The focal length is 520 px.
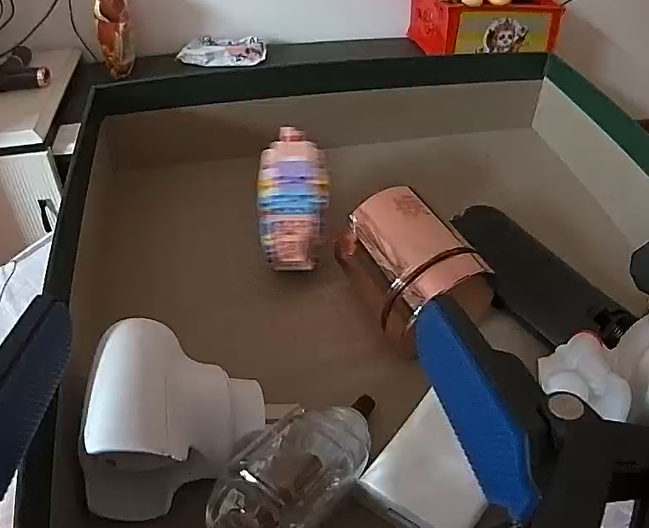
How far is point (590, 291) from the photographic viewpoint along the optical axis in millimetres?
207

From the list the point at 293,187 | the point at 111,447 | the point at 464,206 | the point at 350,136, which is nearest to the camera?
the point at 111,447

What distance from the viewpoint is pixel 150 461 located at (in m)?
0.136

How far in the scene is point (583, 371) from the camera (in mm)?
139

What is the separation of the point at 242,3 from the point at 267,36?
100mm

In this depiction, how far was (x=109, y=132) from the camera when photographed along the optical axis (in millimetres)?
241

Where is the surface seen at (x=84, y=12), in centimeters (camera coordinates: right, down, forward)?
(-52.5, -54.4, 94.6)

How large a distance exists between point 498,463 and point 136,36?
1176 millimetres

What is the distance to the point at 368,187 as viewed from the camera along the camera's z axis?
269 millimetres

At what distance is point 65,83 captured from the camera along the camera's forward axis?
88.7 cm

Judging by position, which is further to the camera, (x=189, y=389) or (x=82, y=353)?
(x=82, y=353)

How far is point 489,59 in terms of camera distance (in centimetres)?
27.8

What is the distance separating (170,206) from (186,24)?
96.0 cm

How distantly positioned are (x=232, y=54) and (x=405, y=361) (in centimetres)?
98.1

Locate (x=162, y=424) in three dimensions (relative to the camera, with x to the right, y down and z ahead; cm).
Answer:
(-4.0, 4.3, 12.5)

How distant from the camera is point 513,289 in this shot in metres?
0.211

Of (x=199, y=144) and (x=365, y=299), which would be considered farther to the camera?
(x=199, y=144)
